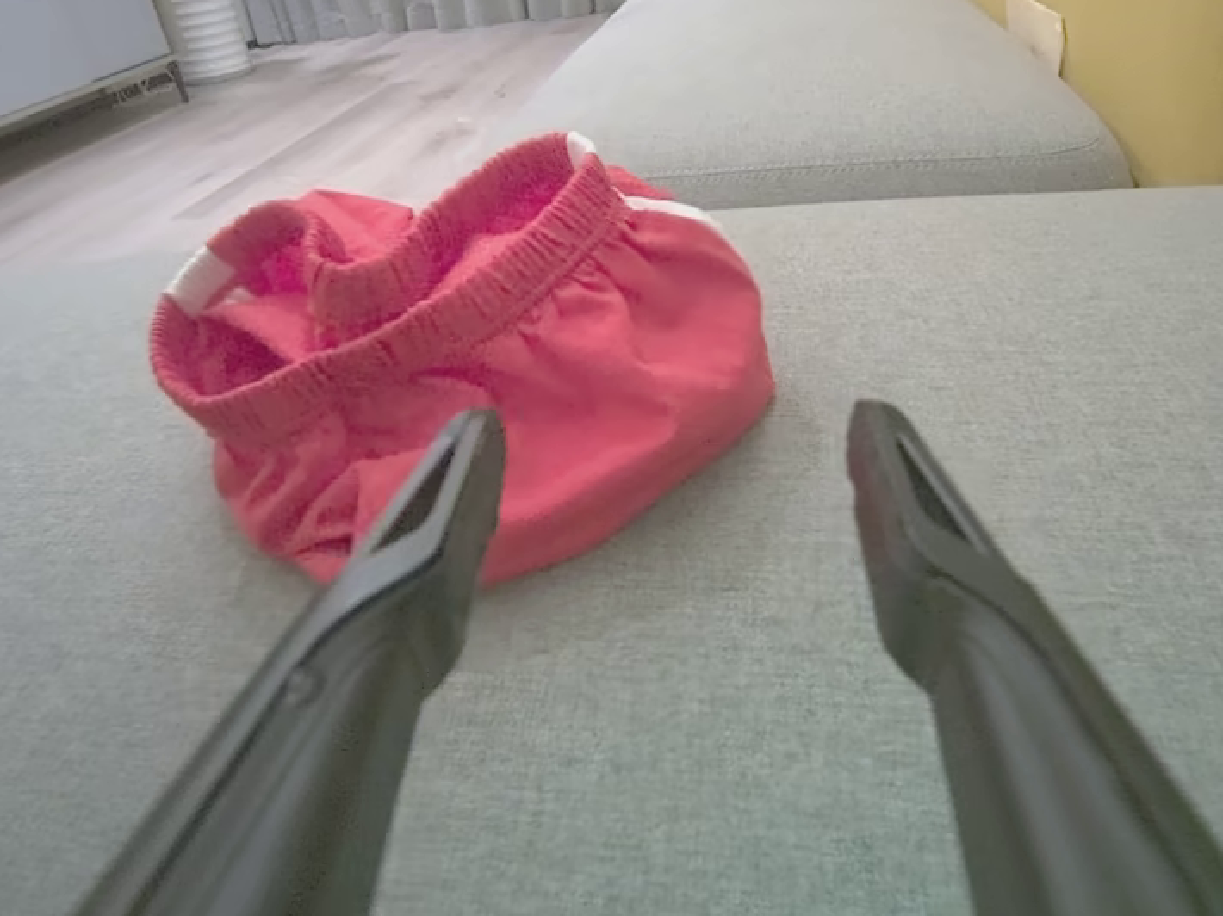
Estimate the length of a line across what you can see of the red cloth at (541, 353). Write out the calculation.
Real span ≈ 15.8 cm
Edges: (210, 434), (759, 301)
Span in pixels = √((759 − 210)² + (434 − 301)²) = 565 px
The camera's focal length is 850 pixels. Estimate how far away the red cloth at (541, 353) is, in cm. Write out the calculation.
Depth = focal length × real span / span in pixels = 850 × 15.8 / 565 = 23.8 cm
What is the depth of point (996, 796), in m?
0.064
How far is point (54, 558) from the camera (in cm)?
26.2
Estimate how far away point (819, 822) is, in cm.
17.4
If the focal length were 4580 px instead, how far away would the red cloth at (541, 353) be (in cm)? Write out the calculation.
Depth = focal length × real span / span in pixels = 4580 × 15.8 / 565 = 128.1 cm
